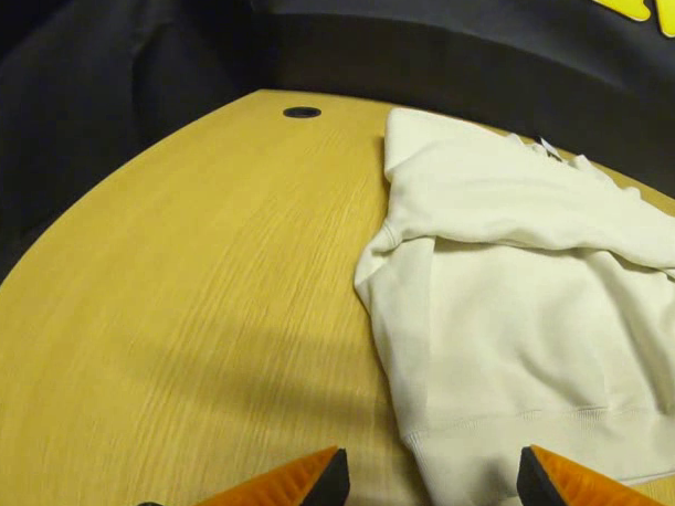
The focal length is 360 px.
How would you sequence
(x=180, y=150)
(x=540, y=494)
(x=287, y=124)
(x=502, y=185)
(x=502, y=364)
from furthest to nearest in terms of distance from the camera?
(x=287, y=124) → (x=180, y=150) → (x=502, y=185) → (x=502, y=364) → (x=540, y=494)

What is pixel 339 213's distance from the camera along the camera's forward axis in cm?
27.5

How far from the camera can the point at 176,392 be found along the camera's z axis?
0.502 ft

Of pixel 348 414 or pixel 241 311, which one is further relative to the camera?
pixel 241 311

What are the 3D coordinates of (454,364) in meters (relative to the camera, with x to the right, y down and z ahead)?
(0.059, 0.064, 0.165)

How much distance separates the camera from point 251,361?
0.560 ft

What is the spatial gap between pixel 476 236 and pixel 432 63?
1.327 ft

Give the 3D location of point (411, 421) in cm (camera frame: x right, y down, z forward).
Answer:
(3.0, 8.5, 13.8)

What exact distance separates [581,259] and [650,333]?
9.0cm

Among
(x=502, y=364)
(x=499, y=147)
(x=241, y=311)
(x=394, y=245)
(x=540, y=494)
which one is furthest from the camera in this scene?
(x=499, y=147)

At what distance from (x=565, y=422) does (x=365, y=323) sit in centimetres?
12.8

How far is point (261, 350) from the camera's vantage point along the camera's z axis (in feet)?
0.576

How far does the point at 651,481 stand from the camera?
97 mm

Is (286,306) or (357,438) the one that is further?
(286,306)

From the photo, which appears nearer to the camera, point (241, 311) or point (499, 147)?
point (241, 311)

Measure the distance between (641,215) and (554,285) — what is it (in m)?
0.232

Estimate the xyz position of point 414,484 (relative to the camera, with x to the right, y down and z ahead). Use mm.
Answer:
(27, 114, 121)

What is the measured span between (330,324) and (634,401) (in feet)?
0.641

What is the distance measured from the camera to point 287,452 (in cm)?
13.4

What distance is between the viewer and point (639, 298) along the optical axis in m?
0.193

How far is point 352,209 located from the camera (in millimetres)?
280

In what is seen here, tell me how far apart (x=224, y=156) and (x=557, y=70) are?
0.480m

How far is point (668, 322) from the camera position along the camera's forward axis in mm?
178
